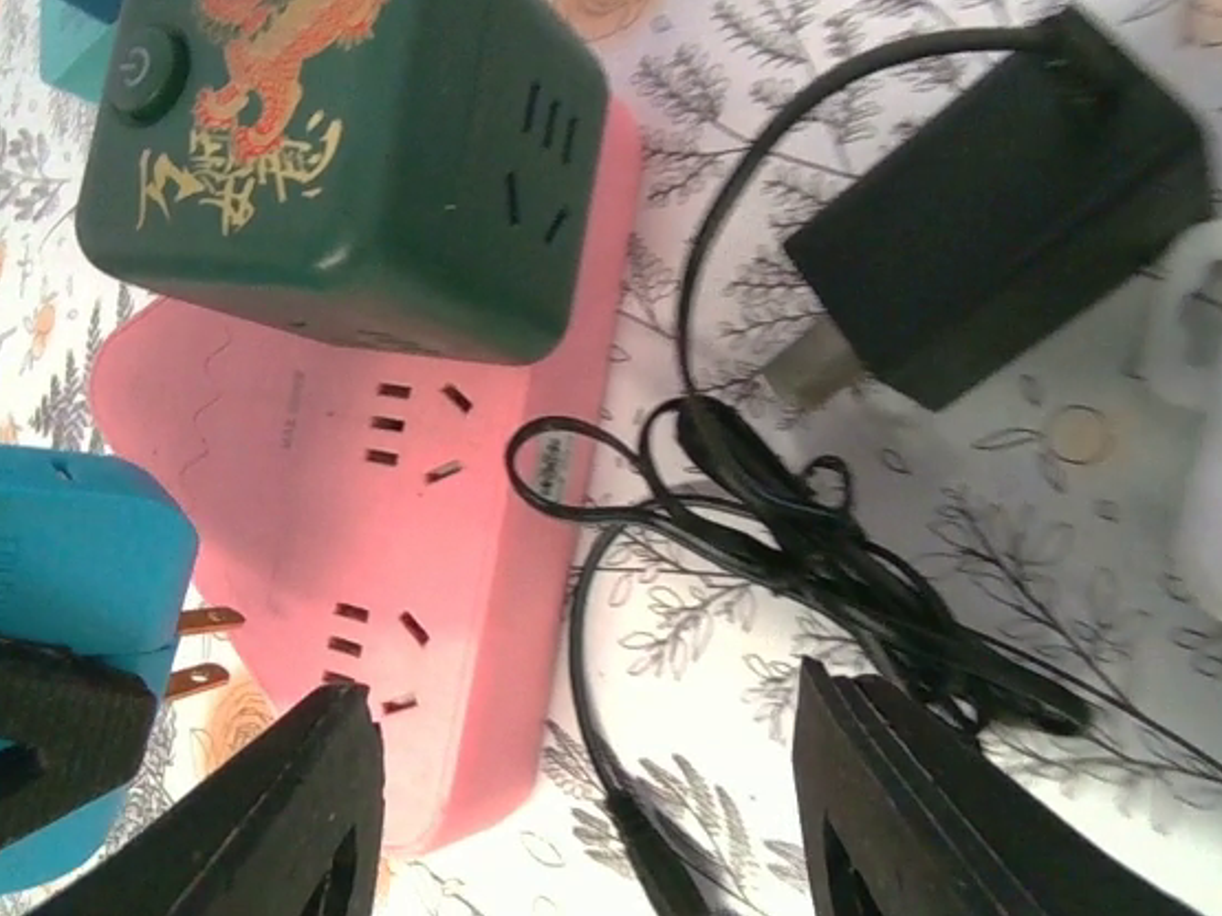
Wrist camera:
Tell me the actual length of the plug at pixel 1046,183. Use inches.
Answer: 2.6 in
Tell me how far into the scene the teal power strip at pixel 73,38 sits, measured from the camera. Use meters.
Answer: 0.294 m
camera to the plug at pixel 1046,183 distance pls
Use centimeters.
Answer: 11.7 cm
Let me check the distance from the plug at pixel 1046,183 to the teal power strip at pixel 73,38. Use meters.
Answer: 0.294 m
